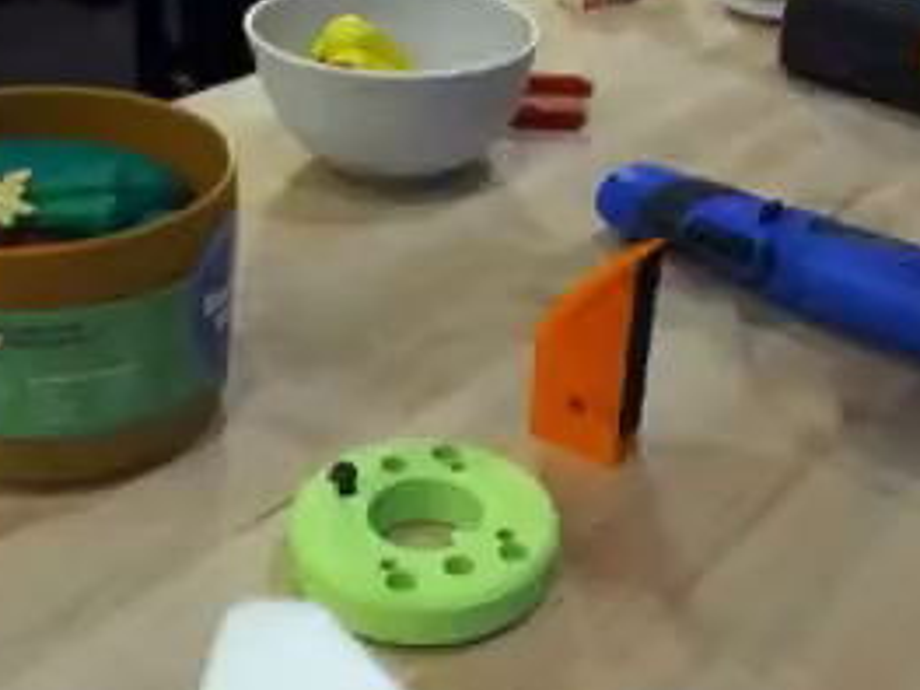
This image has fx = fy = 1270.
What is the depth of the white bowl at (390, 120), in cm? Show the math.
Physical size ≈ 13.1 cm
Opposite edges: (260, 78), (526, 78)
Size in pixels = 526 − 260 = 266 px
Distance = focal length × physical size / size in pixels = 1270 × 13.1 / 266 = 62.5 cm
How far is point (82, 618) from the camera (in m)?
0.400
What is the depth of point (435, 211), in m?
0.649
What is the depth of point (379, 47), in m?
0.676
